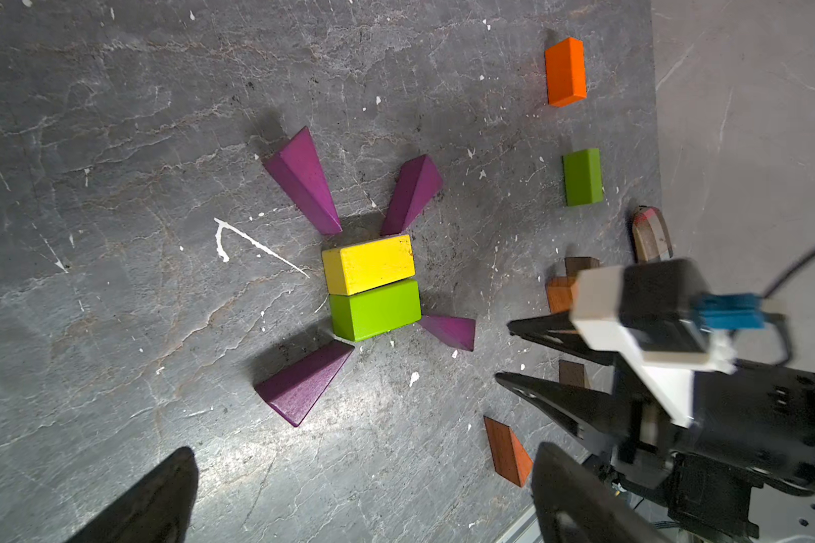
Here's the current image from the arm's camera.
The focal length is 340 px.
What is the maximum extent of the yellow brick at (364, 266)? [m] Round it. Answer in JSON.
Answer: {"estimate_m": 0.06}
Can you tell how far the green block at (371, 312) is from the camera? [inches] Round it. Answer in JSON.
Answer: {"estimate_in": 9}
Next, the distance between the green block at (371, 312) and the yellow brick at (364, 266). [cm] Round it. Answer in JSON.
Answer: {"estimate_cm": 3}
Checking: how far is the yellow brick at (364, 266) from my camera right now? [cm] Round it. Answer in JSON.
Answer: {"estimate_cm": 23}
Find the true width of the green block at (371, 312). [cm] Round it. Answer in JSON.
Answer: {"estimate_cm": 3}
